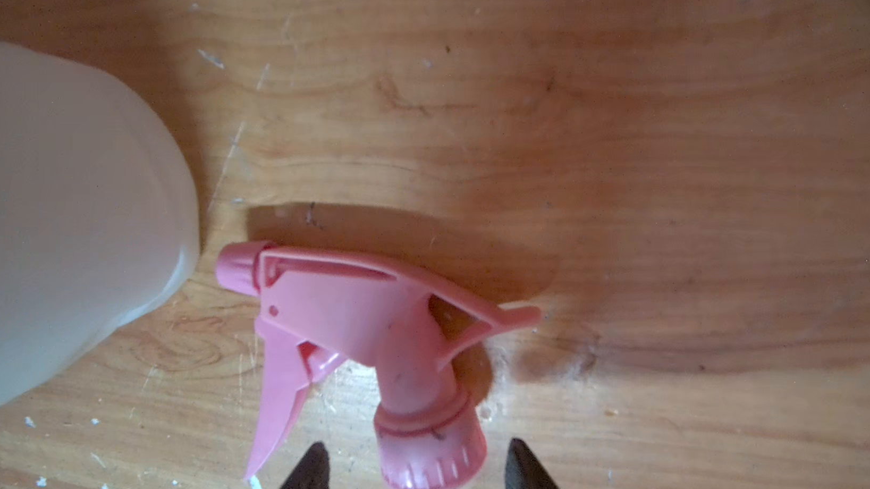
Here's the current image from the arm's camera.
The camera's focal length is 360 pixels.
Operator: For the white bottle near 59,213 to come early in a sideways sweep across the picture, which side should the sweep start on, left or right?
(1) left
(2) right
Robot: 1
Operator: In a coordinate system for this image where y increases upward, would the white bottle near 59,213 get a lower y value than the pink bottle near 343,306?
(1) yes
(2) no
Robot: 2
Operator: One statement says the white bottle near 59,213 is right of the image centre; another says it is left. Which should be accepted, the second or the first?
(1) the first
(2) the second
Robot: 2
